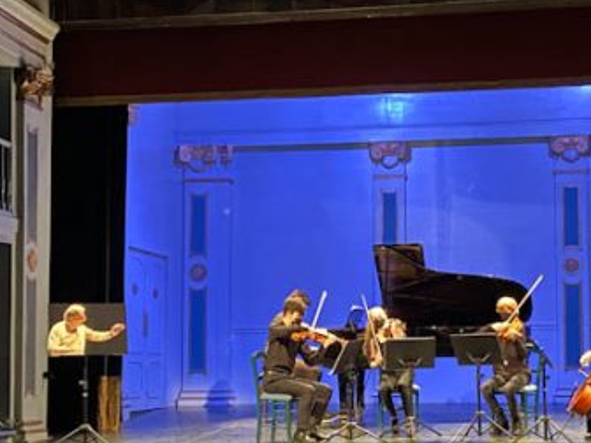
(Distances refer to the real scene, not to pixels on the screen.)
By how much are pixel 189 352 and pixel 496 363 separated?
21.0 feet

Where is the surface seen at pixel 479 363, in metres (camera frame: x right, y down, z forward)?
(1.16, 0.90, 8.48)

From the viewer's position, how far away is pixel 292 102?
14.6 meters

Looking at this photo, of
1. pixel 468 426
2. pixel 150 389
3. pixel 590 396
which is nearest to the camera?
pixel 590 396

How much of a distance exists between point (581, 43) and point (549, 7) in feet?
1.18

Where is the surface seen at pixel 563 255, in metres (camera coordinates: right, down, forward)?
(2.80, 0.36, 13.95)

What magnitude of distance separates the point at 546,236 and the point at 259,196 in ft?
10.3

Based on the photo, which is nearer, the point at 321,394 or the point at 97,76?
the point at 321,394

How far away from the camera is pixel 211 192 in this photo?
1471cm

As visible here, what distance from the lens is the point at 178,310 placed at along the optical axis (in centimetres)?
1460

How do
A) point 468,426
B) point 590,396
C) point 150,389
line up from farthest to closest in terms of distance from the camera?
point 150,389 → point 468,426 → point 590,396

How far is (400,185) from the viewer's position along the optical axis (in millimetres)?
14438

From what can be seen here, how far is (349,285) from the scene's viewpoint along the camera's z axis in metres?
14.4

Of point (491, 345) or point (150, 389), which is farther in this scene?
point (150, 389)

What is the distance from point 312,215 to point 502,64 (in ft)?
16.1

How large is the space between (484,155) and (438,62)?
430 centimetres

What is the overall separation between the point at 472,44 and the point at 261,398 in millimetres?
3204

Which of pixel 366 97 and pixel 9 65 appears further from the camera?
pixel 366 97

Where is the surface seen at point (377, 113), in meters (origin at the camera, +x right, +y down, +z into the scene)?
(0.88, -1.16, 14.41)

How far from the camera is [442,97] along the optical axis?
14225mm

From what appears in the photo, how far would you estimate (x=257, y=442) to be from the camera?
9134 mm

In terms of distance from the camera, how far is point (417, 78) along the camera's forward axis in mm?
10205

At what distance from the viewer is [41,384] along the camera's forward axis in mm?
10450
